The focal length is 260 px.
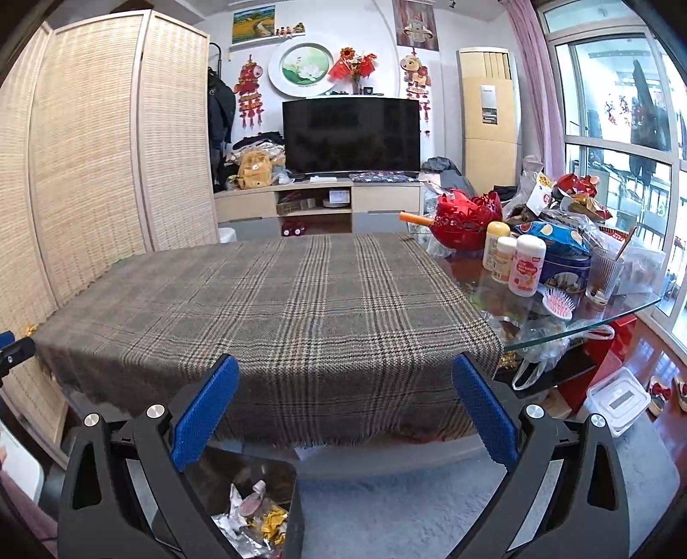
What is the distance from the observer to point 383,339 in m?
0.319

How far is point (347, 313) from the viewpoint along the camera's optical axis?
37.6 centimetres

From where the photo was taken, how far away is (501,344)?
0.288m

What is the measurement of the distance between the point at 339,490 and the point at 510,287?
53.9 centimetres

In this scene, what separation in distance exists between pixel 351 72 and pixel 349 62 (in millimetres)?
98

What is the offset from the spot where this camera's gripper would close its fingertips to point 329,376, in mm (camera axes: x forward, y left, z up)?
(151, 16, -67)

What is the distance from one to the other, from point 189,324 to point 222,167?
181.0 centimetres

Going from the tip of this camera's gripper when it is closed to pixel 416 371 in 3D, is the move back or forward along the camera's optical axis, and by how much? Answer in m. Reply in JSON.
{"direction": "forward", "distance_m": 0.156}

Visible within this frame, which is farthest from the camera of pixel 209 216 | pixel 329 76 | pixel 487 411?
pixel 329 76

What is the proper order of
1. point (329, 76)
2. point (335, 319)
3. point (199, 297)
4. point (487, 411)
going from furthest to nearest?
point (329, 76) > point (199, 297) > point (335, 319) > point (487, 411)

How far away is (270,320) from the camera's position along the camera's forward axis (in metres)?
0.366

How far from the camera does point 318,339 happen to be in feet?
1.069

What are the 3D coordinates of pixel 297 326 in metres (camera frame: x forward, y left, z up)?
(0.349, 0.060, -0.059)

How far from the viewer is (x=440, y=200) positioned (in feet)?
2.083

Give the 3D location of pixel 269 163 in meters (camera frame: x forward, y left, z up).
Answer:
(1.648, 0.508, 0.823)

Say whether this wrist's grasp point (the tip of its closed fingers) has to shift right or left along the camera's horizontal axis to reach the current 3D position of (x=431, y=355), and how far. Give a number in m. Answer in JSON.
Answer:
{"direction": "right", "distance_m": 0.102}

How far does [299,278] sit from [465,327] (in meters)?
0.301

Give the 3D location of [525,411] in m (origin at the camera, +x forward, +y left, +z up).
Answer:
(0.061, -0.057, -0.040)

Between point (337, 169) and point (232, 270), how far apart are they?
1.604m

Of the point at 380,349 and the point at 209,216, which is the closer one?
the point at 380,349

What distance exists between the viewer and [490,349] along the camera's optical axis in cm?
28.5

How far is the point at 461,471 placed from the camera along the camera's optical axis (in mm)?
443

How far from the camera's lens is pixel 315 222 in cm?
182.5

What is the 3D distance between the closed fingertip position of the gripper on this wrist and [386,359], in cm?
17.2

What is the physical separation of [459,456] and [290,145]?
207.4 cm

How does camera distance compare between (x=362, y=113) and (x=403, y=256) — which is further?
(x=362, y=113)

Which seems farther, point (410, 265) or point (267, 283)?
point (410, 265)
